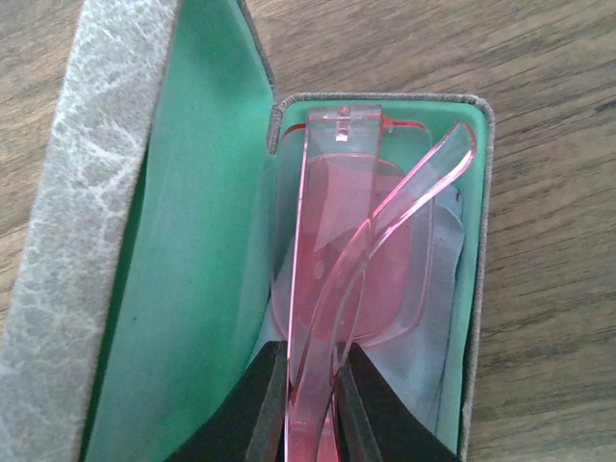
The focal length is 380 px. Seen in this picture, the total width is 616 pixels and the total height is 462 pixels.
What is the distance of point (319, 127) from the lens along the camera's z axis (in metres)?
0.118

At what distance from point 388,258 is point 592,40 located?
9.4 cm

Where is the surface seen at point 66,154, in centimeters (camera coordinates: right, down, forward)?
(-3.5, -1.1, 5.5)

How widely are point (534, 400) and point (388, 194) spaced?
0.072m

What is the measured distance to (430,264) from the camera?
0.364 feet

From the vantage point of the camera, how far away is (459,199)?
4.42 inches

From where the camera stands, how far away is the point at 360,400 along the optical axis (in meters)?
0.065

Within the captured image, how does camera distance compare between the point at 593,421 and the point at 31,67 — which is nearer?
the point at 593,421

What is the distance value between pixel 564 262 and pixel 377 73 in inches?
3.40

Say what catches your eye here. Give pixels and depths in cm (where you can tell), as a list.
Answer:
- green-lined lid [192,221]
- grey case [82,212]: 5.4 cm
- wooden table [549,125]: 11.6 cm
- pale blue cloth [445,289]: 10.9 cm
- red sunglasses [350,278]

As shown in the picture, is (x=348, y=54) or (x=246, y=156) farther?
(x=348, y=54)

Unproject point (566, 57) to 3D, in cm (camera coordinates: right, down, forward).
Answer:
(8.2, -5.5, 11.8)

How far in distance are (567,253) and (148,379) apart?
115 mm

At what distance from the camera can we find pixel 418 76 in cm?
13.0

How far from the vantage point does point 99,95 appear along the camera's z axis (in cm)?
5.6

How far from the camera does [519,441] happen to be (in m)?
0.105

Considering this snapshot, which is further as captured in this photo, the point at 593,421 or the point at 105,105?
the point at 593,421

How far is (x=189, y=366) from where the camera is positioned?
84 mm
